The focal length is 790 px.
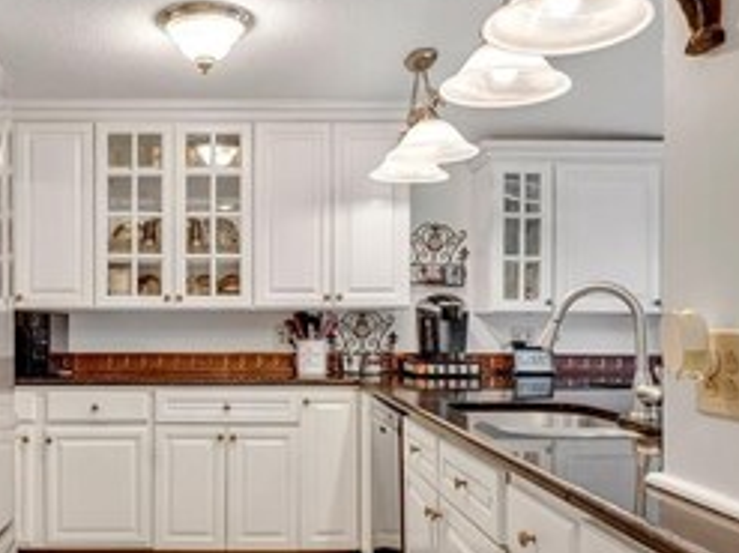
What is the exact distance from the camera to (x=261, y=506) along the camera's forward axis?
3.77m

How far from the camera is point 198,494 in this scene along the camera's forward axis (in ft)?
12.2

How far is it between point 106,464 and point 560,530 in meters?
2.76

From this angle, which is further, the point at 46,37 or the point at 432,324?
the point at 432,324

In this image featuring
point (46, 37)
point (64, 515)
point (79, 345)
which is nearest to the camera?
point (46, 37)

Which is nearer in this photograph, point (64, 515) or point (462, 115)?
point (64, 515)

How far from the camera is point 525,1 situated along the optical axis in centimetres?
161

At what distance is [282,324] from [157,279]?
0.79 m

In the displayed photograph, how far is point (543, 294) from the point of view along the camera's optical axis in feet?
15.1

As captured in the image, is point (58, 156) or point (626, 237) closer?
point (58, 156)

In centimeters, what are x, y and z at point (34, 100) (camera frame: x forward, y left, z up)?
(385, 172, 90)

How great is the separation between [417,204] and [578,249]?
920 mm

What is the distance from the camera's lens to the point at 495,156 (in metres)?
4.55

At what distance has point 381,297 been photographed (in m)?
4.20

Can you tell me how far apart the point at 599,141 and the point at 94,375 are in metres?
3.10

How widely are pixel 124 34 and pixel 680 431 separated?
252 cm

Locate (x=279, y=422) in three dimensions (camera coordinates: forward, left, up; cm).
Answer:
(382, 46, -72)

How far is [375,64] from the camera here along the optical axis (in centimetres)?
354

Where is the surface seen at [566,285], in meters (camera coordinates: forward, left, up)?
(4.61, -1.05, -0.06)

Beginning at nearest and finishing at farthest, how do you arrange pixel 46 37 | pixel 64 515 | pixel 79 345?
pixel 46 37, pixel 64 515, pixel 79 345

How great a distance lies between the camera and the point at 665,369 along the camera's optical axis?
1.40m

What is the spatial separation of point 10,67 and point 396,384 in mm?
2373

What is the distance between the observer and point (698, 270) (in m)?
1.35
